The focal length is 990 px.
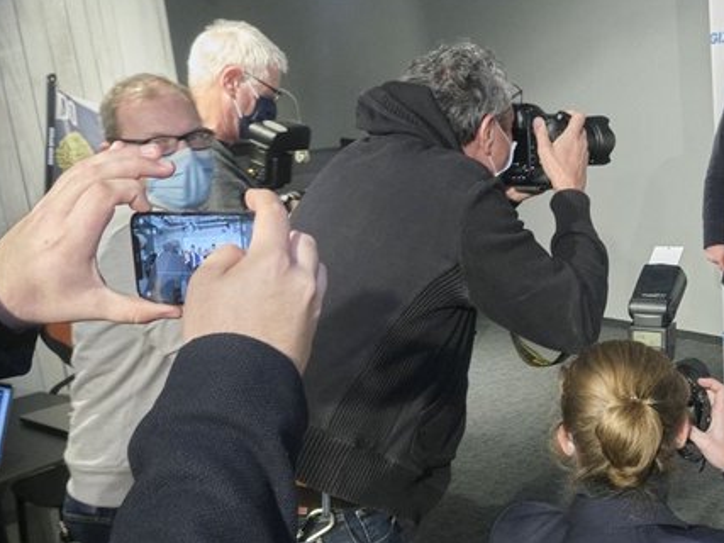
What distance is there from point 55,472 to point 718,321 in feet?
12.5

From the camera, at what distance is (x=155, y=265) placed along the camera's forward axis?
108cm

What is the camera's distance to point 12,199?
345cm

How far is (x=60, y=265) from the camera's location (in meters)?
0.86

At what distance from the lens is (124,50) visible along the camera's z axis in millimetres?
3900

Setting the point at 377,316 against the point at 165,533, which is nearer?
the point at 165,533

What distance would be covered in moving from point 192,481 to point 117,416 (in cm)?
142

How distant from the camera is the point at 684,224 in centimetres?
539

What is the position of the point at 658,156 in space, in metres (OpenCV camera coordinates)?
(1.66, -0.63, 5.42)

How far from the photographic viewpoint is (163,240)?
3.58 ft

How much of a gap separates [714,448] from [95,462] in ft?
3.84

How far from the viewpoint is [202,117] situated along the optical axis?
8.03 ft

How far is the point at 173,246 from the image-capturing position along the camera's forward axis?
3.57 ft

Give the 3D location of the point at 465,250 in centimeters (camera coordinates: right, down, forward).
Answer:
(18, -3, 164)

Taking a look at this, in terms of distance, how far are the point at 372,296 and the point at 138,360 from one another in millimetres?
555

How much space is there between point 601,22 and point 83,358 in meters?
4.28

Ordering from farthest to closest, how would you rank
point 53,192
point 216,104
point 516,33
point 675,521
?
1. point 516,33
2. point 216,104
3. point 675,521
4. point 53,192

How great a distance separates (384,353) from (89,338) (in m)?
0.65

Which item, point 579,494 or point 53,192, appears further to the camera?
point 579,494

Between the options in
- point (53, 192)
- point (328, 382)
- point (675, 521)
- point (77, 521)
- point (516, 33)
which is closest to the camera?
point (53, 192)

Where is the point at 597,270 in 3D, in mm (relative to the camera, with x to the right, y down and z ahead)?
(437, 0, 1795)

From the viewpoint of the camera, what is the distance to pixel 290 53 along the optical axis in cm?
748

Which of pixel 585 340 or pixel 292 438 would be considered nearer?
pixel 292 438
